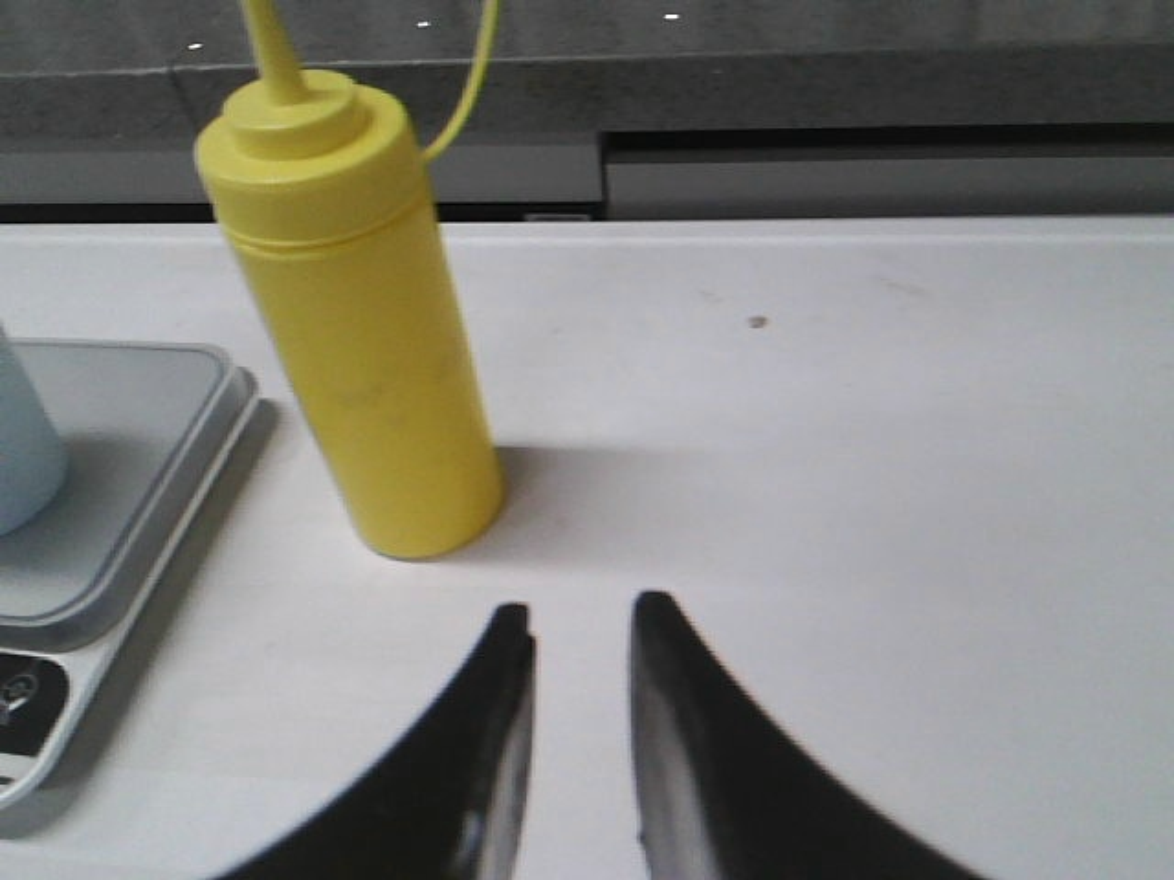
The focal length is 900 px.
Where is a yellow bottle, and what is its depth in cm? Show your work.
Location: (312, 164)
Edge pixels: (261, 309), (438, 239)
Size in the image = √((438 - 261)² + (309 - 239)²) = 190 px
Real size ≈ 5.7 cm
Depth = focal length × real size / size in the image = 900 × 5.7 / 190 = 27.0 cm
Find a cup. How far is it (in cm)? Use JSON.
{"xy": [30, 444], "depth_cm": 32.7}
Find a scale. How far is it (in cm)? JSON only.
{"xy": [149, 417], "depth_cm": 37.1}
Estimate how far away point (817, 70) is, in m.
0.439
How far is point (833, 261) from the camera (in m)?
0.472
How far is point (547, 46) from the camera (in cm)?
46.5
